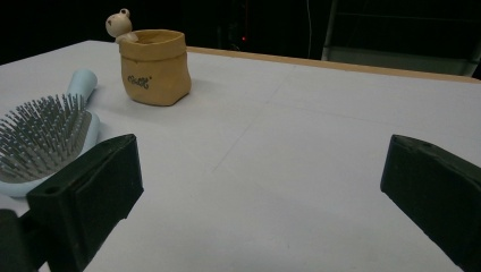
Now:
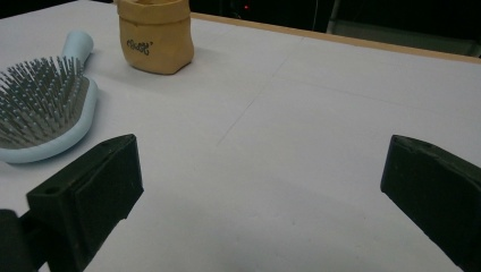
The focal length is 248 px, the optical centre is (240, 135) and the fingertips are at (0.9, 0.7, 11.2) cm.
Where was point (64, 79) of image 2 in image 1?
[67, 115]
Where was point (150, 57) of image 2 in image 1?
[149, 90]
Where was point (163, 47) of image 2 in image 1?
[162, 80]
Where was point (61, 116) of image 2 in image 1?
[64, 149]
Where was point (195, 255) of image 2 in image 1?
out of view
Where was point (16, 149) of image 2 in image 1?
[20, 183]
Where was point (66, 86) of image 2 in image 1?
[69, 121]
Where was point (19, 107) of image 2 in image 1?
[25, 142]
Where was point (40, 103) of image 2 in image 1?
[44, 138]
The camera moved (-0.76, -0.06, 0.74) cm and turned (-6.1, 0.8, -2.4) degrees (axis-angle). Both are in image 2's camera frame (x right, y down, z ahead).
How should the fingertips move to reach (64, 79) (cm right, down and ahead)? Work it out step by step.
In image 1: (67, 115)
Lens distortion: small
Without the rotation = (67, 115) rotated by (6.1, -0.8, 2.4) degrees = (61, 80)
Shift in x = 61 - 64 = -3 px, too small to triangulate
Estimated depth: about 21.7 cm
Right of the camera: about -15.6 cm
Down from the camera: about -5.0 cm
From the fingertips = (right, down, depth) - fingertips = (-15.6, -5.0, 21.7) - (0.9, 0.7, 11.2) = (-16.5, -5.7, 10.5) cm
Would the fingertips close on that exact spot? no
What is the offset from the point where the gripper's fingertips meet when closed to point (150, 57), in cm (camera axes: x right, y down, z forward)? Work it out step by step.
In image 1: (149, 90)
Lens distortion: small
Without the rotation = (149, 90) rotated by (6.1, -0.8, 2.4) degrees = (145, 58)
Shift in x = 145 - 150 = -5 px, too small to triangulate
Estimated depth: about 27.3 cm
Right of the camera = (x - centre x) * depth / focal length = (150 - 240) * 27.3 / 248 = -9.9 cm
Down from the camera = (y - centre y) * depth / focal length = (57 - 135) * 27.3 / 248 = -8.6 cm
From the fingertips = (right, down, depth) - fingertips = (-9.9, -8.6, 27.3) - (0.9, 0.7, 11.2) = (-10.8, -9.3, 16.1) cm
Would the fingertips close on that exact spot? no
